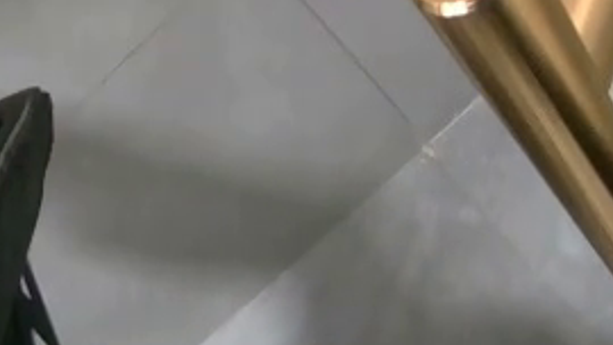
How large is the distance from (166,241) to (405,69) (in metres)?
0.34

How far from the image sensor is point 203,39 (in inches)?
27.11

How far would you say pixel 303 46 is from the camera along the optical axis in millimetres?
735

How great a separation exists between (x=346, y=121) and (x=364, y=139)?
0.04 m

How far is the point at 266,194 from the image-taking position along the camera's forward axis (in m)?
0.86

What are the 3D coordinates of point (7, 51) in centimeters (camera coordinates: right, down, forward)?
(-26.0, -10.6, 63.1)

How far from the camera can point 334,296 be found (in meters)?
0.95

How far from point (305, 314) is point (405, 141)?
26.2cm

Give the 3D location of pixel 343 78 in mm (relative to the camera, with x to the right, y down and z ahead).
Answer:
(39, -101, 781)

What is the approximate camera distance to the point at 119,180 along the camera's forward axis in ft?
2.54

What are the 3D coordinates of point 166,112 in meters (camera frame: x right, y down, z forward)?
(-0.140, -0.061, 0.735)

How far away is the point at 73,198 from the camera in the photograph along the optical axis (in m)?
0.77

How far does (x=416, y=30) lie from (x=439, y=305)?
1.021 ft

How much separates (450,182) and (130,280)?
1.317 feet

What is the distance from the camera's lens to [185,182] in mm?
809

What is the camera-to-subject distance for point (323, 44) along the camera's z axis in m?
0.74

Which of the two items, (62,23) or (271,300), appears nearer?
(62,23)

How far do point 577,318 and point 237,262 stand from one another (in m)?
0.40

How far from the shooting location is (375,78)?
796 mm

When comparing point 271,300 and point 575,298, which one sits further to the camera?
point 271,300
